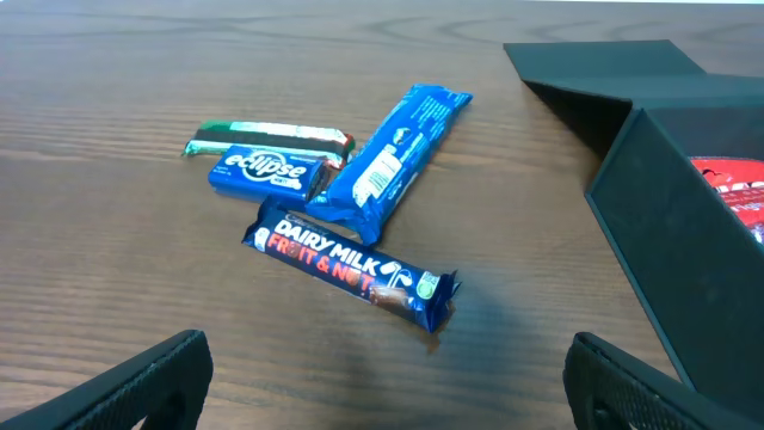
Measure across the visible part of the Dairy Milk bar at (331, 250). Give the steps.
Actual size ~ 13.8 cm
Edge pixels: (257, 215), (449, 306)
Apparent size = sqrt((449 - 257)**2 + (306 - 215)**2) = 212 px
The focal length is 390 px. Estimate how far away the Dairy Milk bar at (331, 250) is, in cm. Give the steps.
Distance = focal length * actual size / apparent size = 390 * 13.8 / 212 = 25.4 cm
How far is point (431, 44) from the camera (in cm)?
45.2
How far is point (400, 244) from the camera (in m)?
0.268
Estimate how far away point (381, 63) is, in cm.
42.4
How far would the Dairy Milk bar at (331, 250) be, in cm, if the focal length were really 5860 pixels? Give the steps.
Distance = focal length * actual size / apparent size = 5860 * 13.8 / 212 = 381.5 cm
